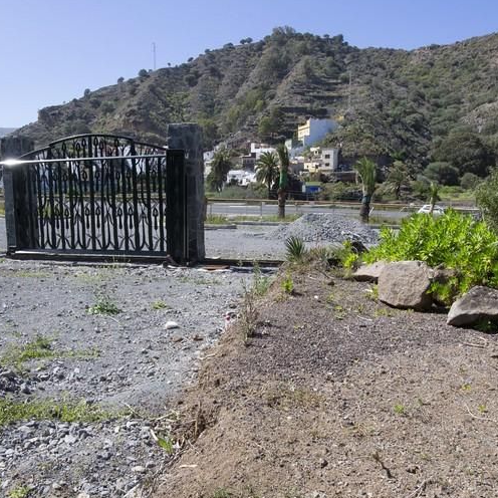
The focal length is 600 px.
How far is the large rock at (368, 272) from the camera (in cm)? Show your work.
Opposite edges: (350, 276), (384, 268)
Actual span ≈ 35.2 cm
Span in pixels = √((384 - 350)² + (276 - 268)²) = 35 px
Depth = focal length × actual span / span in pixels = 600 × 35.2 / 35 = 603.4 cm
